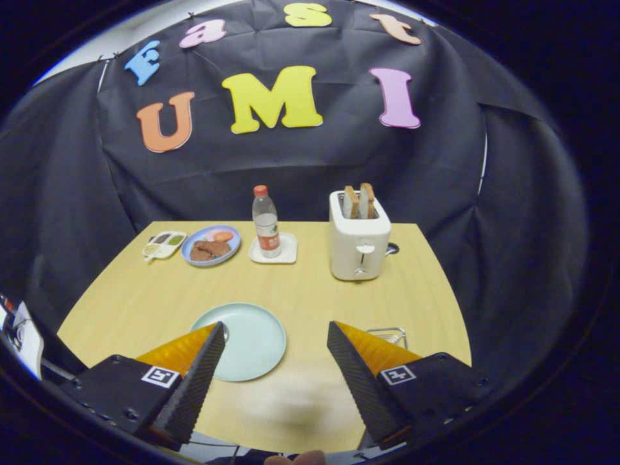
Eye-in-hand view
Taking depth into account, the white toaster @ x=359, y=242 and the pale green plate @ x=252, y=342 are 31.9 cm apart.
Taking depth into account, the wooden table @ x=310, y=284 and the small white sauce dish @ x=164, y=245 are 54.0 cm apart.
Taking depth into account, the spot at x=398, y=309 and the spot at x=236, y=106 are 89.4 cm apart.
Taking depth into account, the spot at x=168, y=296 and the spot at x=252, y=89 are 84.1 cm apart.
